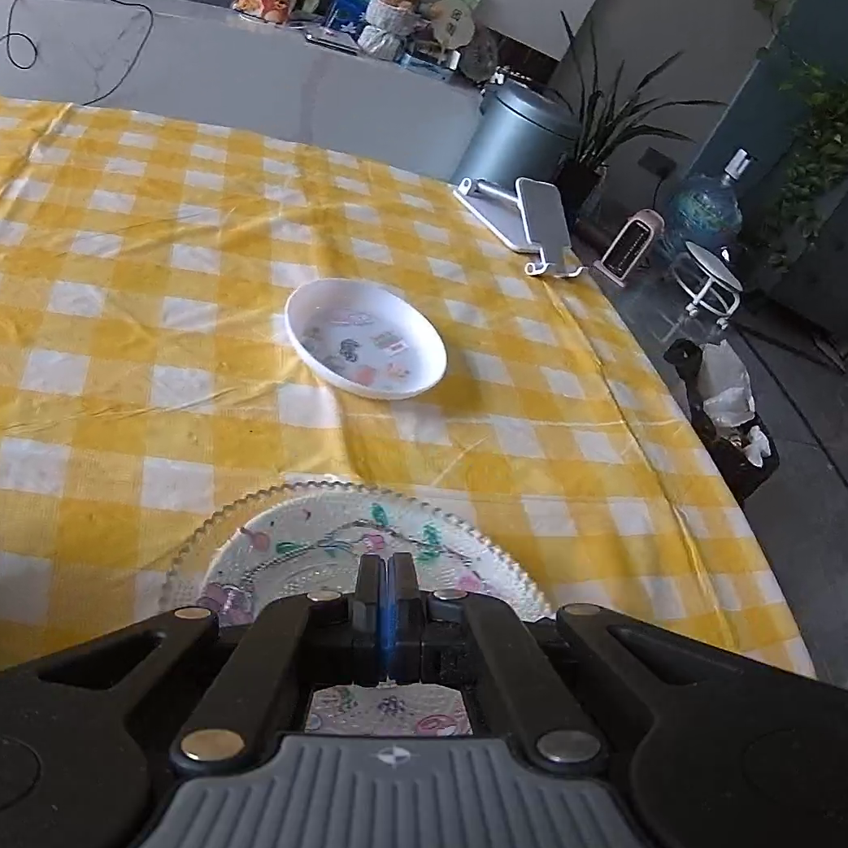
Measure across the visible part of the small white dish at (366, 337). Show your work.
Physical size ≈ 9.4 cm
Edge pixels: (295, 290), (431, 387)
Size in pixels = √((431 − 295)² + (387 − 290)²) = 167 px
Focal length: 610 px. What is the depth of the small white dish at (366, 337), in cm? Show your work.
Depth = focal length × physical size ÷ size in pixels = 610 × 9.4 ÷ 167 = 34.3 cm
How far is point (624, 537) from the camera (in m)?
0.321
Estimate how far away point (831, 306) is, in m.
2.353
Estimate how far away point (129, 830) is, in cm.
4.4
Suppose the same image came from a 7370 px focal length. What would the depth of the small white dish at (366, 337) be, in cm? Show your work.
Depth = focal length × physical size ÷ size in pixels = 7370 × 9.4 ÷ 167 = 414.8 cm
